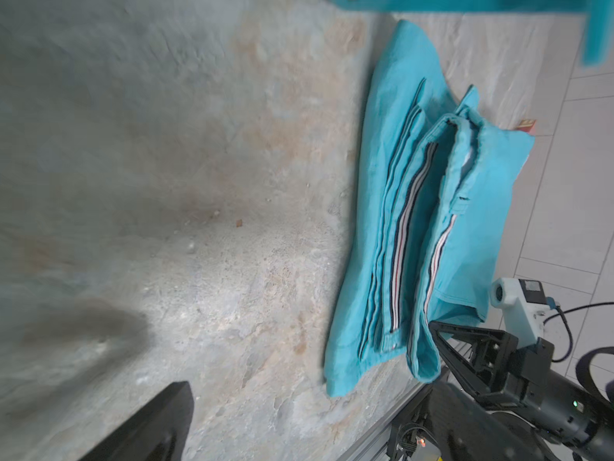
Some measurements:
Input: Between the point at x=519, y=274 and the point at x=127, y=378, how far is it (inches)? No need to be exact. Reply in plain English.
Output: The point at x=127, y=378 and the point at x=519, y=274 are 29 in apart.
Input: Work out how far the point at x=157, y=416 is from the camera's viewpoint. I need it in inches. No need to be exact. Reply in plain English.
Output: Relative to the camera, the point at x=157, y=416 sits at a depth of 3 in.
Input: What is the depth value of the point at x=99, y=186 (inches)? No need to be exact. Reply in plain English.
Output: The z-distance from the camera to the point at x=99, y=186 is 3 in.
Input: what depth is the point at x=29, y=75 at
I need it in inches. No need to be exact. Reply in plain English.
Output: The point at x=29, y=75 has a depth from the camera of 3 in.
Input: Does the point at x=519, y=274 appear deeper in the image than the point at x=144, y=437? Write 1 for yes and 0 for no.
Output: 1
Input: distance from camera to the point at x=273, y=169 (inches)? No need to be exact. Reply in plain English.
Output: Along the camera's viewing axis, the point at x=273, y=169 is 5 in out.
